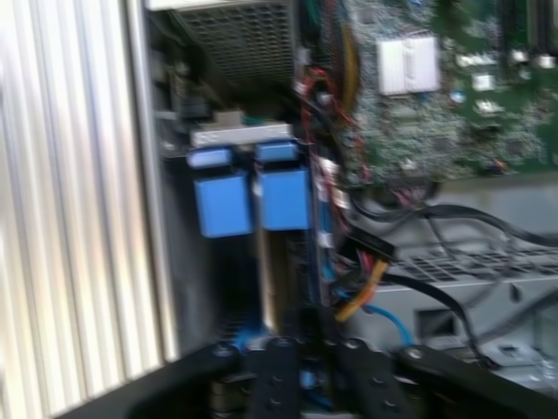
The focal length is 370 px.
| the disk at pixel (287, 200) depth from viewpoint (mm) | 168 |
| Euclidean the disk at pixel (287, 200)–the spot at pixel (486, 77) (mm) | 226 |
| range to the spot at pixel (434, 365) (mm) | 99 |
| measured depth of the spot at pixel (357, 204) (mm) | 306 |
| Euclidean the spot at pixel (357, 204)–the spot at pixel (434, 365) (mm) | 213 |
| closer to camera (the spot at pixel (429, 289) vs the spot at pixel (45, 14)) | spot at pixel (429, 289) |
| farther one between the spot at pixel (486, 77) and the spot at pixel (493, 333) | spot at pixel (486, 77) |
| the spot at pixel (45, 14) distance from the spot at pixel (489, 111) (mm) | 396 |
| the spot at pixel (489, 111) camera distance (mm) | 292 |
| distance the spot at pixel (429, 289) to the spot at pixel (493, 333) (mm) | 46 |
